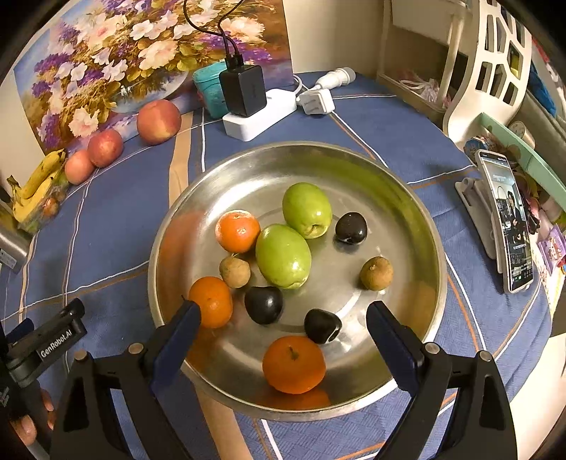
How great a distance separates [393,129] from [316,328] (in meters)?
0.30

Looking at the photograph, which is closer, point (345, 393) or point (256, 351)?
point (345, 393)

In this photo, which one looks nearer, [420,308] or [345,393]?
[345,393]

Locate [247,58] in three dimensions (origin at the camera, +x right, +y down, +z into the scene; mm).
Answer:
(-64, -340, 287)

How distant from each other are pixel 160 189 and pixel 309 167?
17.6 centimetres

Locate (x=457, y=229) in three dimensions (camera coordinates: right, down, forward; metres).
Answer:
(0.189, -0.014, 0.178)

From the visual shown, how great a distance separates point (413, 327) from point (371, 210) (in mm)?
112

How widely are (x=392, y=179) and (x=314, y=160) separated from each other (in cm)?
8.0

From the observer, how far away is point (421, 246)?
15.2cm

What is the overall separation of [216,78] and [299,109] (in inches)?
5.46

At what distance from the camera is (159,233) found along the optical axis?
16.3cm

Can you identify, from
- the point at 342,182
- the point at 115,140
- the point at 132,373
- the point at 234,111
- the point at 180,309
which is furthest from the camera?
the point at 115,140

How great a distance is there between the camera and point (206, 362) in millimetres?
126

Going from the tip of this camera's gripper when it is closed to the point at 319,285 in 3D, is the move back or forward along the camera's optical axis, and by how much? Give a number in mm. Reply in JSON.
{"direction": "forward", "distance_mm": 38}

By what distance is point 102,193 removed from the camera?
0.813 ft

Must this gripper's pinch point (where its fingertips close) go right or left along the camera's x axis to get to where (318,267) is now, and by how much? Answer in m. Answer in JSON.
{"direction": "right", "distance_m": 0.029}

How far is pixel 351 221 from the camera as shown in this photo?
0.17m

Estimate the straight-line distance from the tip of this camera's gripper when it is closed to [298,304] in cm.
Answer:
3.6

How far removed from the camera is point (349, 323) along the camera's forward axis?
150mm

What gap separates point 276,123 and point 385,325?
0.960 ft

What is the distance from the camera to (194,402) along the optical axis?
0.12 meters

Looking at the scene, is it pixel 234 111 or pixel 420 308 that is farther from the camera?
pixel 234 111

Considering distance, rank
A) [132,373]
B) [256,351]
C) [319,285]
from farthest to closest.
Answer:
[319,285], [256,351], [132,373]

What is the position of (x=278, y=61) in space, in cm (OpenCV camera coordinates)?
(-0.6, -34.7, 30.6)

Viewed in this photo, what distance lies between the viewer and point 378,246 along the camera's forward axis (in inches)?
6.94

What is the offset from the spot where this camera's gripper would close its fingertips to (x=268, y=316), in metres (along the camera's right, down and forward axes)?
(-0.011, 0.013, 0.013)

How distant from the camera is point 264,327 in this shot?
15.4 centimetres
